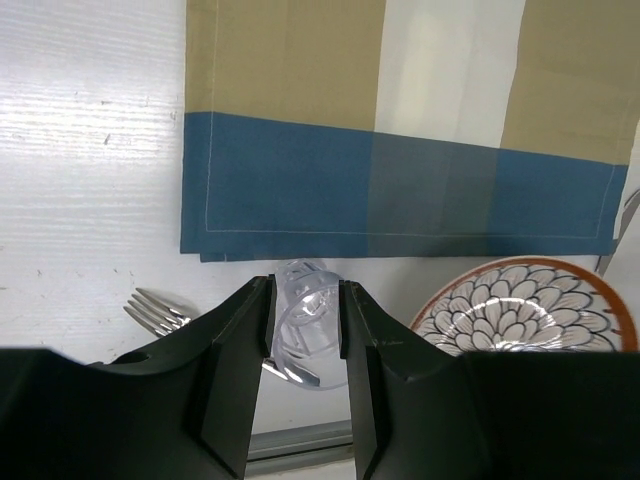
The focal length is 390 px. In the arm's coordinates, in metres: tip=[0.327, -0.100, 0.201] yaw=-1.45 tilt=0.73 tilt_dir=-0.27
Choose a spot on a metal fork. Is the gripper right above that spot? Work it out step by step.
Metal fork: pixel (156, 314)
Where the gripper would land: (240, 217)
Offset right in the picture ≈ -0.070 m
Offset up in the picture ≈ -0.078 m
Picture right, in the arm's axes = (cos(yaw), sin(yaw)) = (cos(-1.45), sin(-1.45)) = (0.121, -0.993)
Picture up, in the arm's axes = (-sin(yaw), cos(yaw)) = (0.993, 0.121)
Move = offset right * picture right + offset up * picture up = -0.070 * (0.121, -0.993) + (-0.078) * (0.993, 0.121) = (-0.086, 0.060) m
Goal = tip + move = (0.327, -0.100) + (-0.086, 0.060) = (0.241, -0.040) m
Distance to move = sqrt((-0.086)^2 + 0.060^2) = 0.105 m
Lined up (within 0.02 m)? 0.105 >= 0.02, so no
